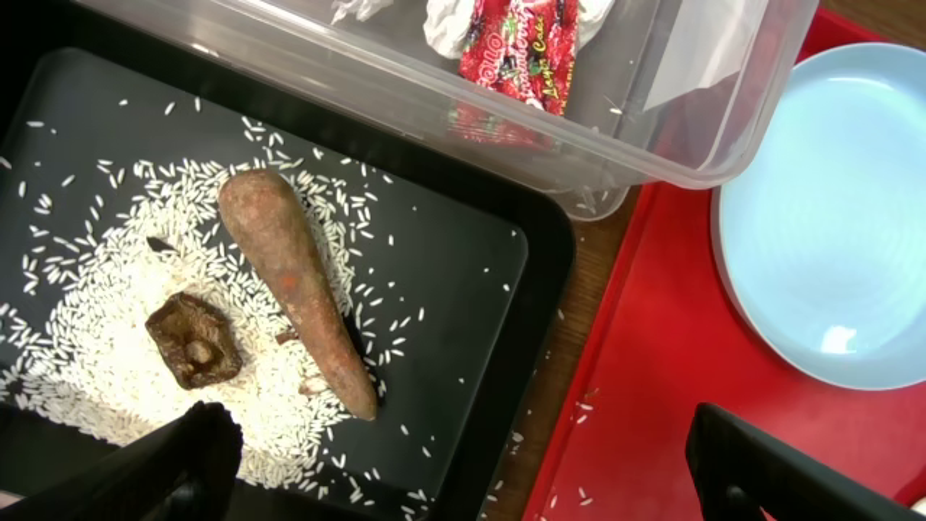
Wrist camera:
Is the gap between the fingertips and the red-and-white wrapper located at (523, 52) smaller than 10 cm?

No.

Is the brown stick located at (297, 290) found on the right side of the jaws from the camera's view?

No.

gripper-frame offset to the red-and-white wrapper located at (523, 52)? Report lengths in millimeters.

Go 28 mm right, 64 mm up and 166 mm forward.

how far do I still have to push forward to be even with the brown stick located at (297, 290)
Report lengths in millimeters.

Still 107 mm.

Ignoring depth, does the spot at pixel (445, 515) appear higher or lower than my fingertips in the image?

The spot at pixel (445, 515) is lower in the image.

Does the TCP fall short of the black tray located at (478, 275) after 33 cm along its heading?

No.

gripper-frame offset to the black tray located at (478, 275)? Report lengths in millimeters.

Using the gripper's own axes, the move from the fingertips to the black tray located at (478, 275) is 8 mm right, 40 mm down and 142 mm forward.

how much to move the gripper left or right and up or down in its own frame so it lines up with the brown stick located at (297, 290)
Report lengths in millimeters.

In the tool frame, pointing the fingers straight at the brown stick located at (297, 290) calls for a shift of 72 mm left and 28 mm down.

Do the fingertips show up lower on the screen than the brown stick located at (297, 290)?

Yes.

